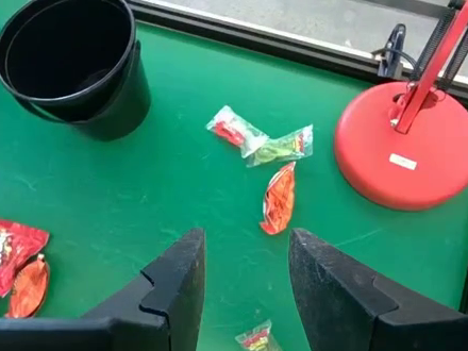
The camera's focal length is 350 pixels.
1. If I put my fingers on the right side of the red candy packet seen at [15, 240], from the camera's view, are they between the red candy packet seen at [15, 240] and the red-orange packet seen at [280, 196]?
Yes.
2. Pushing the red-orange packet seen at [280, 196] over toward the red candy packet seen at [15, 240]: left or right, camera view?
Left.
